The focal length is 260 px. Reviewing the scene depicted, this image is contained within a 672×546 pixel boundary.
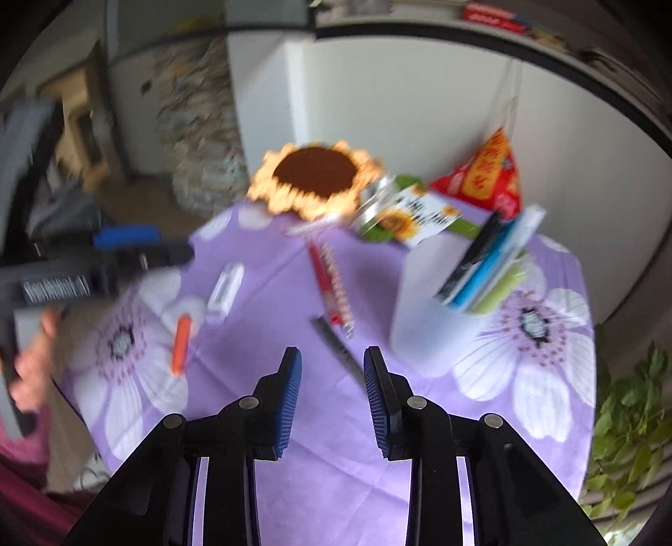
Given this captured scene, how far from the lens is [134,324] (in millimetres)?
244

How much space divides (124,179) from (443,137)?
361.1cm

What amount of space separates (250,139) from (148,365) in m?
0.746

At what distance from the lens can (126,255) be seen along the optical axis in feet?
0.332

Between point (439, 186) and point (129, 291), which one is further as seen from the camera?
point (439, 186)

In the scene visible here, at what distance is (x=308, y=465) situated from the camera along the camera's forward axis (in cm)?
15.7

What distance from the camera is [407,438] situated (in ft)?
0.227

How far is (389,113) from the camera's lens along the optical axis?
1.689ft

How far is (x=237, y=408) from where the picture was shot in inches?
2.87

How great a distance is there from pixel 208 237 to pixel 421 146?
512 millimetres

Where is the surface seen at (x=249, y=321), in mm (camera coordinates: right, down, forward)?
(-84, 34, 248)

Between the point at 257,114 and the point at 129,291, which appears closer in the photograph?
the point at 129,291

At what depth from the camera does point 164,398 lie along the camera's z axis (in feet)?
0.618

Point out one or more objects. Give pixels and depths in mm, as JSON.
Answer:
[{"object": "dark pen", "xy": [340, 351], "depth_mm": 221}, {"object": "cup", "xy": [429, 319], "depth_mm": 156}]

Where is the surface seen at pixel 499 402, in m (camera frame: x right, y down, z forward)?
(0.146, 0.101, 0.178)

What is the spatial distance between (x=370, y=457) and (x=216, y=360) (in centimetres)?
15.8

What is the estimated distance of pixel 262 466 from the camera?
0.156m

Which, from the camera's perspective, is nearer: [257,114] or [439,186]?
[439,186]
